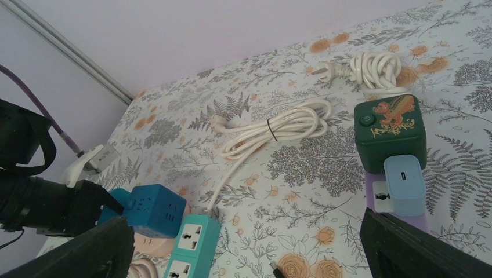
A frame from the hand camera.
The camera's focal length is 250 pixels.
(1) Which way along the left-right axis of the frame is the green cube at <390, 130> from the hand?
(A) left
(B) right
Solution: (B) right
(2) From the camera's view, is my hand to the left of the blue plastic cube socket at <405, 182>?
(A) No
(B) Yes
Solution: (B) Yes
(3) In image coordinates, must the green cube at <390, 130> move up or down to reach the blue plastic cube socket?
(A) down
(B) up
Solution: (A) down
